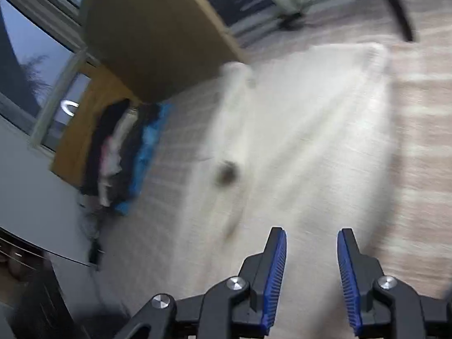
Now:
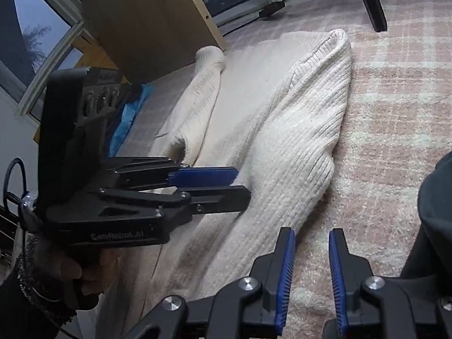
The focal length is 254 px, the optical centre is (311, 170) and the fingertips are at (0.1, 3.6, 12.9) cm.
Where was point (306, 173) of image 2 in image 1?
[373, 186]
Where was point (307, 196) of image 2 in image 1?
[377, 207]
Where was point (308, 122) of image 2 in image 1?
[365, 137]
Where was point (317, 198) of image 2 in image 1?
[386, 208]
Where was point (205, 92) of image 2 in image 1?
[241, 110]
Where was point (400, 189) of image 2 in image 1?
out of view
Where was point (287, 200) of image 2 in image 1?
[360, 212]
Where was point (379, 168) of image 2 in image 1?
[436, 177]
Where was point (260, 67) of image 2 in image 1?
[298, 82]
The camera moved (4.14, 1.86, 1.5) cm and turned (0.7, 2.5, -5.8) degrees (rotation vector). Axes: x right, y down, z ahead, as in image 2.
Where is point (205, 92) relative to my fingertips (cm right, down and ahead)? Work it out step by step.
Same point in image 1: (241, 110)
Lens distortion: too large to triangulate
Depth by eye ≈ 28.9 cm
Right of the camera ≈ -13.3 cm
Down from the camera ≈ -9.8 cm
Offset = (right, down, depth) − fingertips = (-13.3, -9.8, 28.9) − (0.1, 3.6, 12.9) = (-13.4, -13.4, 16.0) cm
Between the fingers? no
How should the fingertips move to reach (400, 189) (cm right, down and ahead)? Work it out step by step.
Same point in image 1: out of view, so can't triangulate
Depth by eye ≈ 15.2 cm
Right of the camera ≈ 5.6 cm
Down from the camera ≈ 1.2 cm
Offset = (right, down, depth) − fingertips = (5.6, 1.2, 15.2) − (0.1, 3.6, 12.9) = (5.5, -2.4, 2.3) cm
Between the fingers? no
